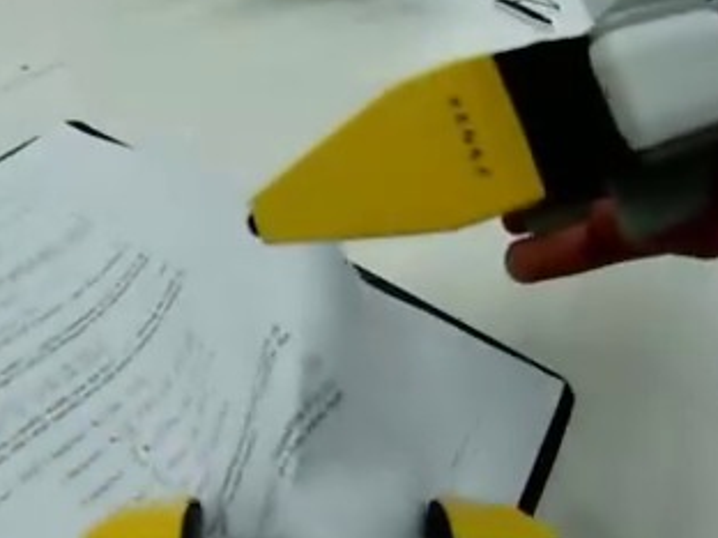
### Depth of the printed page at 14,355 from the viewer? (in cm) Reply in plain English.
Measured from the camera, the printed page at 14,355 is 13.5 centimeters away.

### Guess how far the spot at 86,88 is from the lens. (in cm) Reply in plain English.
The camera sees the spot at 86,88 at a depth of 30.1 centimeters.

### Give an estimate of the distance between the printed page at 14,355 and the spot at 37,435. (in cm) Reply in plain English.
In the real scene, the printed page at 14,355 and the spot at 37,435 are separated by 3.5 centimeters, point to point.

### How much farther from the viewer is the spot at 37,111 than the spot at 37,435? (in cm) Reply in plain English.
The camera's distance to the spot at 37,111 is greater than its distance to the spot at 37,435 by 15.3 centimeters.

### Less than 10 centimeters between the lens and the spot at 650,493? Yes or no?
no

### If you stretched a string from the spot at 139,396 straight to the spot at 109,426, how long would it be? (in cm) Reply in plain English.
Taking depth into account, the spot at 139,396 and the spot at 109,426 are 1.4 centimeters apart.

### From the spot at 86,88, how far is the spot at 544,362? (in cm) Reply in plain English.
The 3D distance between the spot at 86,88 and the spot at 544,362 comes to 34.5 centimeters.

